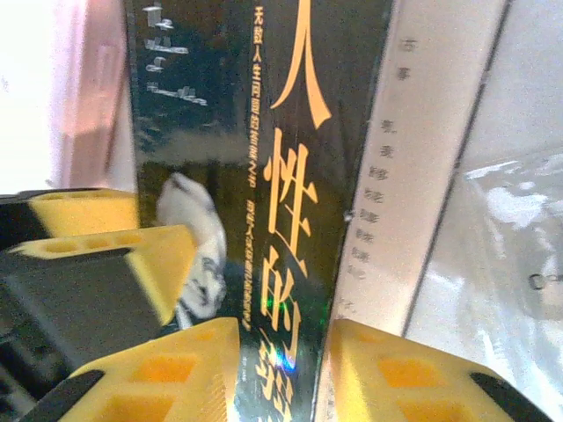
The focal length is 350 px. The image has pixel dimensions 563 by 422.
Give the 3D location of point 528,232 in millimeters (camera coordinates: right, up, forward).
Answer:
(65, -6, 90)

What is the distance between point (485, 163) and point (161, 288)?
116mm

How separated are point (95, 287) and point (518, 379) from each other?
0.136 meters

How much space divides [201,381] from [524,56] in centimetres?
9.9

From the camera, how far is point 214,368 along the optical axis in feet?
0.212

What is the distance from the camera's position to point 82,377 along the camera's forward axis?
61 millimetres

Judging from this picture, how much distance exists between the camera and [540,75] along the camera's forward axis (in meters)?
0.079

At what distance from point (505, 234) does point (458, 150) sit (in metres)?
0.026

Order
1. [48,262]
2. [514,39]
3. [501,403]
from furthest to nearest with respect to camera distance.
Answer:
1. [48,262]
2. [514,39]
3. [501,403]

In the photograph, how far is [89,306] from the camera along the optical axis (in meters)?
0.117

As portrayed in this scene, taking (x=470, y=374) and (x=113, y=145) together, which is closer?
(x=470, y=374)

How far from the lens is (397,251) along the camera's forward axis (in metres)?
0.114

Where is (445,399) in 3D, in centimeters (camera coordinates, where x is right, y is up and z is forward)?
(2.8, -3.2, 5.8)

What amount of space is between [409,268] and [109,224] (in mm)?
156

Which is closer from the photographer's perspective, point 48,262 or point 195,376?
point 195,376

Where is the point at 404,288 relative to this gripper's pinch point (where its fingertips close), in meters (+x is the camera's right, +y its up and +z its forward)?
(0.041, 0.007, 0.023)

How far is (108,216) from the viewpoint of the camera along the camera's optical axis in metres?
0.188

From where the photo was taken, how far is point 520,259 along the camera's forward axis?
9.2 cm

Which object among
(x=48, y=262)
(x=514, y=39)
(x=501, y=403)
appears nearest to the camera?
(x=501, y=403)

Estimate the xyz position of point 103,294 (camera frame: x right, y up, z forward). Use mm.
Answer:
(-61, -29, 118)

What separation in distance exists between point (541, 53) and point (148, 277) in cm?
13.2

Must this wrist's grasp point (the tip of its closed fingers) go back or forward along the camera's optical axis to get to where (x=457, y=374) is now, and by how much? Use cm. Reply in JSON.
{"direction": "back", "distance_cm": 3.1}

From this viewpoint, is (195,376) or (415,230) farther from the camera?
(415,230)

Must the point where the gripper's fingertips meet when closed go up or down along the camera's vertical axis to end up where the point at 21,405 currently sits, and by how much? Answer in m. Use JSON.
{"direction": "down", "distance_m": 0.033}

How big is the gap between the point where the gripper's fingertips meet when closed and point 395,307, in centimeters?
4.7

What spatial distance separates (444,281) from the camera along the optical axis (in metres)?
0.107

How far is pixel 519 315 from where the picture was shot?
96mm
